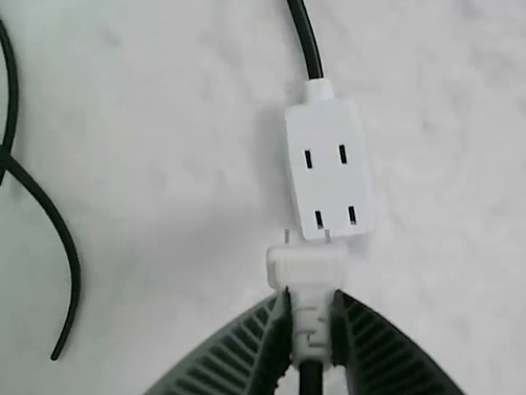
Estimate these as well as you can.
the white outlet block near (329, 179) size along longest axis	5.9 centimetres
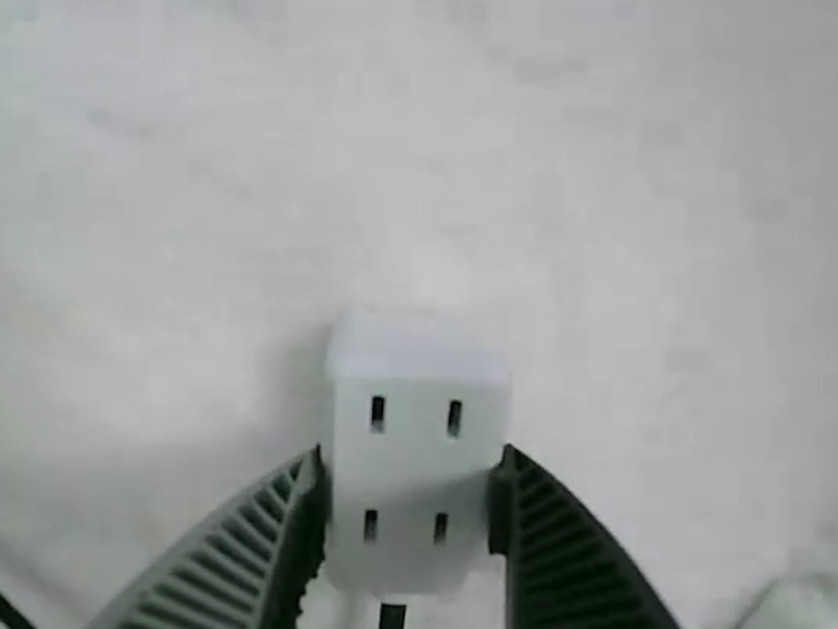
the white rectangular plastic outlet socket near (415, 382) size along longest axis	4.9 centimetres
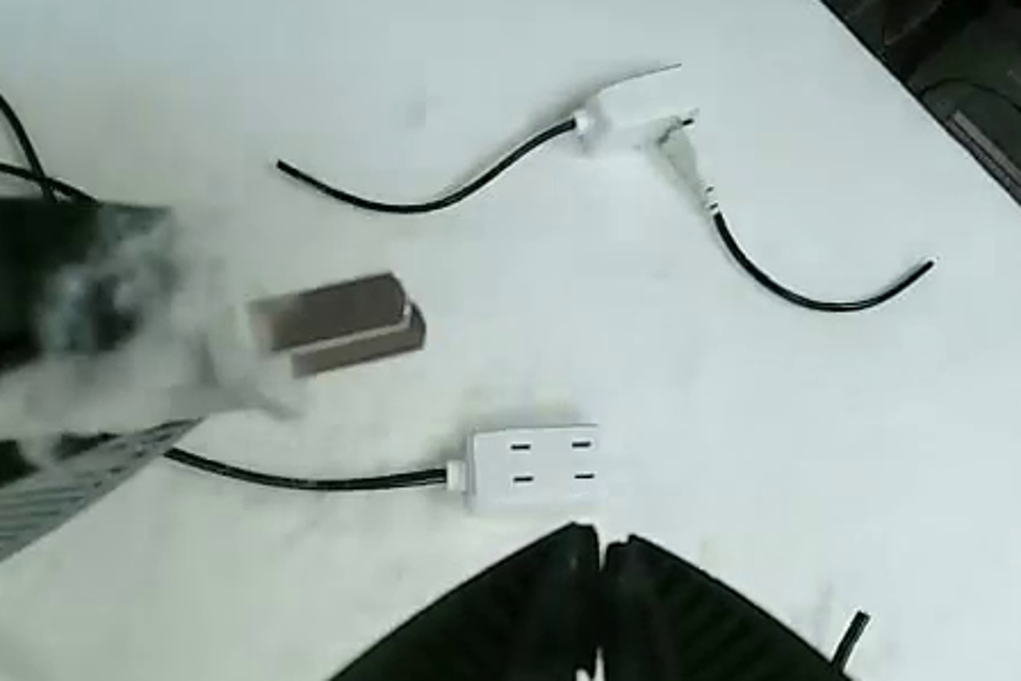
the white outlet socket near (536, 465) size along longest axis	5.7 centimetres
